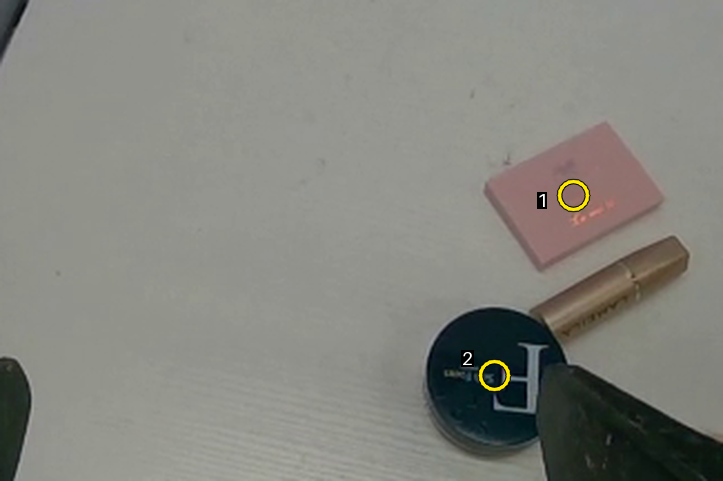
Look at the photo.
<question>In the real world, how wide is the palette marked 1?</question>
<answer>5.1cm</answer>
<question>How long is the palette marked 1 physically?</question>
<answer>7.5cm</answer>
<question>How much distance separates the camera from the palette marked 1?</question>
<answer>43.3cm</answer>
